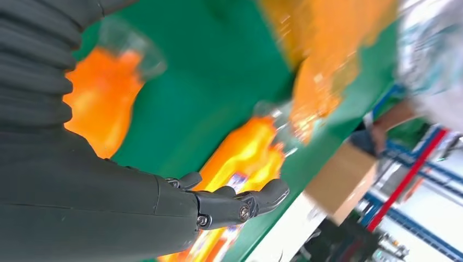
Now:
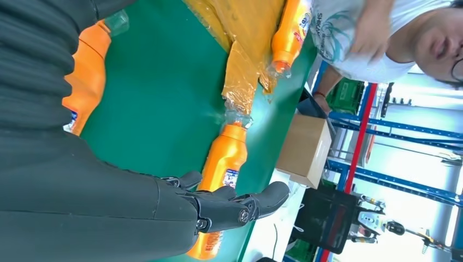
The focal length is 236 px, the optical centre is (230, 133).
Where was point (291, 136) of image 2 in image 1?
[331, 163]
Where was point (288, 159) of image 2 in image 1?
[319, 186]
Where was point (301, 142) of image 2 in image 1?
[341, 173]
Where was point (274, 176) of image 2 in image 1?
[299, 198]
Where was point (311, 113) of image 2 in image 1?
[363, 145]
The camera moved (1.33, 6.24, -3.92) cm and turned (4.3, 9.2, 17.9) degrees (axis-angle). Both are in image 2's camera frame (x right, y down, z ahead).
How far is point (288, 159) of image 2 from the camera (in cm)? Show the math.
Same point in image 1: (319, 186)
Lens distortion: small
Without the rotation = (319, 186) rotated by (-4.3, -9.2, -17.9) degrees = (293, 178)
Disparity in y = 178 − 159 = 19 px
Pixels from centre = 178 − 133 = 45 px
Depth = (focal length × move down − pixels from centre × move ahead) ÷ disparity = (236 × 6.24 − 45 × (-3.92)) ÷ 19 = (1472.64 − (-176.4)) ÷ 19 = 1649.04 ÷ 19 = 86.8 cm
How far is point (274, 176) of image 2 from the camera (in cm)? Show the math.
Same point in image 1: (299, 198)
Lens distortion: small
Without the rotation = (299, 198) rotated by (-4.3, -9.2, -17.9) degrees = (280, 196)
Disparity in y = 196 − 176 = 20 px
Pixels from centre = 196 − 133 = 63 px
Depth = (focal length × move down − pixels from centre × move ahead) ÷ disparity = (236 × 6.24 − 63 × (-3.92)) ÷ 20 = (1472.64 − (-246.96)) ÷ 20 = 1719.6 ÷ 20 = 86.0 cm
